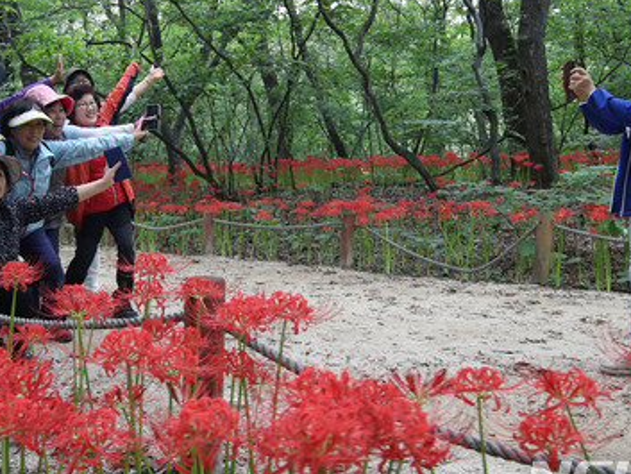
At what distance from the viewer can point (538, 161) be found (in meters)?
8.00

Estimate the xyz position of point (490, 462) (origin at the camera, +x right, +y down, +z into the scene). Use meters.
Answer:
(0.70, 0.92, 2.72)

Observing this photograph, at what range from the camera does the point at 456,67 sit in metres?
10.6

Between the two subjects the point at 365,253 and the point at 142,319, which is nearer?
the point at 142,319

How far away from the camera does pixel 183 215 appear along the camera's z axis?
29.8 ft

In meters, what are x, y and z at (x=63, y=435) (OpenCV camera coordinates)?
(-0.47, 0.37, 1.12)

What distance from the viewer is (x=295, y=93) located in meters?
10.4

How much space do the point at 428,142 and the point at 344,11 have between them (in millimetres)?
4857

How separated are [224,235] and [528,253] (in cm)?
367

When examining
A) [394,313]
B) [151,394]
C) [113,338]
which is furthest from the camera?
[394,313]

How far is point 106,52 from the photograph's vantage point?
830 cm

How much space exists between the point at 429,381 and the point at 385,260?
5768 mm

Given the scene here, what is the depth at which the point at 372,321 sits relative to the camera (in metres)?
4.97

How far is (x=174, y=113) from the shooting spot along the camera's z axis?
980 centimetres

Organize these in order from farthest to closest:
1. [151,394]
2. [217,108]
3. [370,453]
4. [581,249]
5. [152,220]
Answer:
[217,108] → [152,220] → [581,249] → [151,394] → [370,453]

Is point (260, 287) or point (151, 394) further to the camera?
point (260, 287)

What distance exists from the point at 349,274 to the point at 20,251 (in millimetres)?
4162

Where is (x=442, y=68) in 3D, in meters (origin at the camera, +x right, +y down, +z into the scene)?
(2.23, -3.03, 11.42)

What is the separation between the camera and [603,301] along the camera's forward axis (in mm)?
5762

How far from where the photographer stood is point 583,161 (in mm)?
8985

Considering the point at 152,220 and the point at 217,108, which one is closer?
the point at 152,220

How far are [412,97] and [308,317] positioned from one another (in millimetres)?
10037

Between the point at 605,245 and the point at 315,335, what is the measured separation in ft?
10.3
